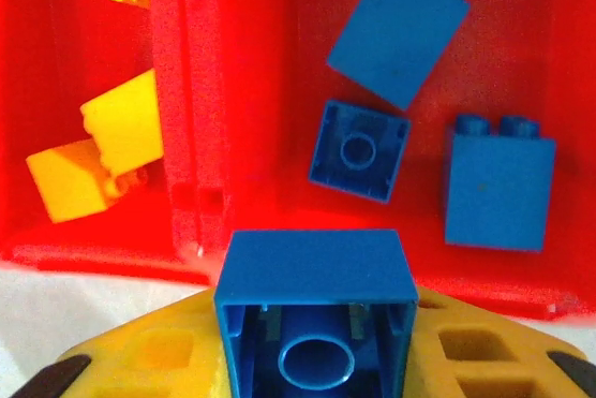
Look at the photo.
Keeping the yellow lego located at 122,117 where it is, which way must the blue brick located at 308,314 be moved to reach it, right or left? Answer in JSON. -> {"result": "left"}
Is the small glossy blue two-stud lego located at 498,180 too wide for a 2 centimetres grip? Answer in JSON. -> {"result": true}
The yellow lego located at 122,117 won't move. To reach it, does the small glossy blue two-stud lego located at 498,180 go up or down in the image? Answer in JSON. -> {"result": "up"}
Going by the image alone, is the yellow lego located at 122,117 on the right or the left of the small glossy blue two-stud lego located at 498,180? Answer in JSON. -> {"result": "left"}
To get to the blue brick located at 308,314, does the yellow lego located at 122,117 need to travel up or down in the frame? Answer in JSON. -> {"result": "down"}
Toward the yellow lego located at 122,117: does the blue brick located at 308,314 go closer to the camera or farther from the camera? Answer in JSON. -> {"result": "farther"}
Using the small glossy blue two-stud lego located at 498,180 as the baseline, is the blue brick located at 308,314 closer to the camera or farther from it? Answer in JSON. -> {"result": "closer"}
